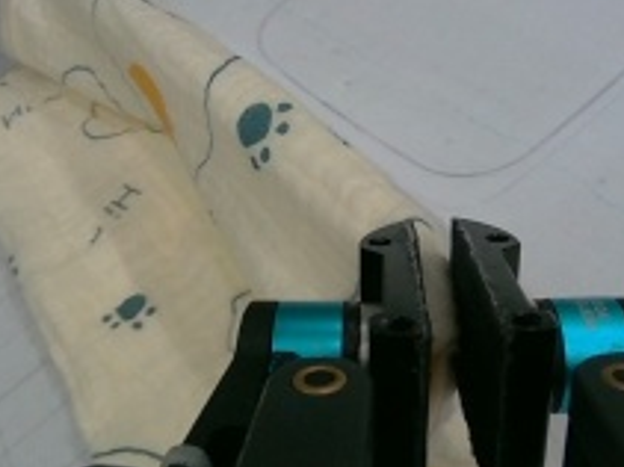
- Depth check: is the spot at (128, 365) in front of the spot at (382, 249) from the camera's point of view? Return a boolean.
- False
- Let me know the depth of the spot at (119, 359).
- I'd say 7.8 inches.
- So how far away from us is the cloth at (140, 196) in this picture?
- 9.3 inches from the camera.
- Work out whether the spot at (288, 308) or the spot at (31, 424) is the more distant one.
- The spot at (31, 424).
- If I'm looking through this camera, how far away is the spot at (516, 190)?
- The spot at (516, 190) sits about 7.2 inches away.
- depth of the spot at (391, 415)
- It's roughly 3.0 inches from the lens.
- Now find how far the spot at (382, 249) is from the spot at (516, 190).
- I'd say 4.0 inches.
- How far is the cloth at (140, 196) from the spot at (391, 415)?
- My estimate is 7.0 inches.
